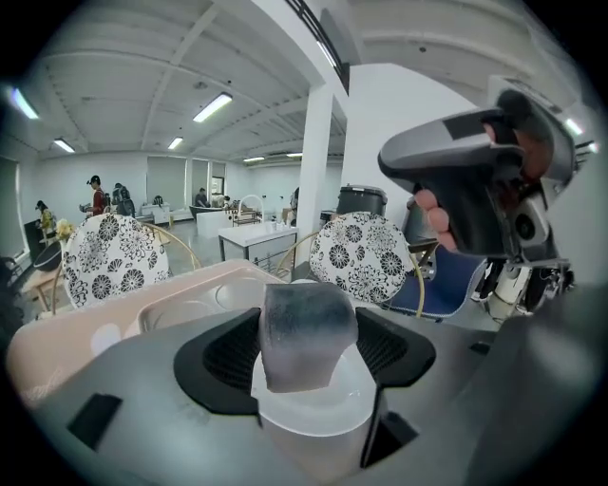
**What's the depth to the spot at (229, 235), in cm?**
117.0cm

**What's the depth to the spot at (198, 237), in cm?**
326.9cm

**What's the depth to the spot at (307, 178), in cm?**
163.2cm

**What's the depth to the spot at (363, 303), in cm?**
52.5cm

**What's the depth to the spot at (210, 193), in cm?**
521.7cm

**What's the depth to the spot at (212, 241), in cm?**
313.8cm

